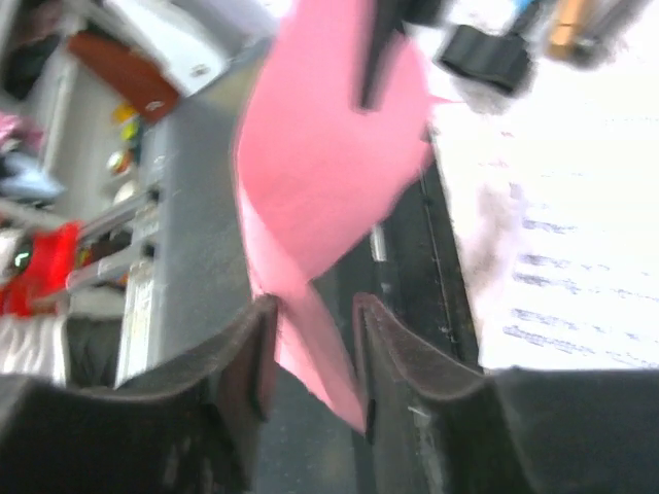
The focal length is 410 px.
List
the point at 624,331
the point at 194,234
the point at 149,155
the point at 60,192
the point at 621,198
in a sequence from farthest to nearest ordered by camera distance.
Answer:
1. the point at 60,192
2. the point at 149,155
3. the point at 194,234
4. the point at 621,198
5. the point at 624,331

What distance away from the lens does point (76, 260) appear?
2.878 ft

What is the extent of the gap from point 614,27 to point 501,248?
0.782ft

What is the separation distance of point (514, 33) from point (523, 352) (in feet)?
1.032

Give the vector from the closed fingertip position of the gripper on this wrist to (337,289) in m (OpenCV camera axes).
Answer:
(0.011, 0.029, 0.340)

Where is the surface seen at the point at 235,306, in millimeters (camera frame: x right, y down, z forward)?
(-142, 82, 588)

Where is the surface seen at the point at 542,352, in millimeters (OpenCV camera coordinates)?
(181, 89, 346)

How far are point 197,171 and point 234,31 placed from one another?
27.0 centimetres

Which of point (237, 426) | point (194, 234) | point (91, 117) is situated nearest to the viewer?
point (237, 426)

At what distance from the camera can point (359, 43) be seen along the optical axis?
152 millimetres

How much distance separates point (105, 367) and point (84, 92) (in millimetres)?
2102

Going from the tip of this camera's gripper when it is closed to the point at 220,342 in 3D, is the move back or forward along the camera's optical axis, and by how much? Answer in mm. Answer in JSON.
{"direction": "back", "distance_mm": 53}

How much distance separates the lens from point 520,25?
0.401m

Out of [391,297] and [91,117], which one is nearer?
[391,297]

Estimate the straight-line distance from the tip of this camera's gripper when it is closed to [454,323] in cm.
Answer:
28.5

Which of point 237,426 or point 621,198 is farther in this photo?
point 621,198

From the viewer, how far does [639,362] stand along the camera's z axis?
306 millimetres

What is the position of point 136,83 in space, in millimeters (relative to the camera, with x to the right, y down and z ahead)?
(-385, -326, 784)

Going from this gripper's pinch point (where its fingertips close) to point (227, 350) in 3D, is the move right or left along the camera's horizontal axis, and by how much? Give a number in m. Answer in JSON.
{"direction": "left", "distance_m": 0.018}

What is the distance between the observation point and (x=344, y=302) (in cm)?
47.8

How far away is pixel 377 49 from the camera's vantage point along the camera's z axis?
0.499ft

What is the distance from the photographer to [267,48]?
713 mm

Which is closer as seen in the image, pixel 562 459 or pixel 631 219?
pixel 562 459

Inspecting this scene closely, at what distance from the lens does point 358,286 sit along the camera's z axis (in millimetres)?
473

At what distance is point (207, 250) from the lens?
2.164ft

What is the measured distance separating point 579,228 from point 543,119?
121mm

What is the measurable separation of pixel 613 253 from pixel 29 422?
0.401m
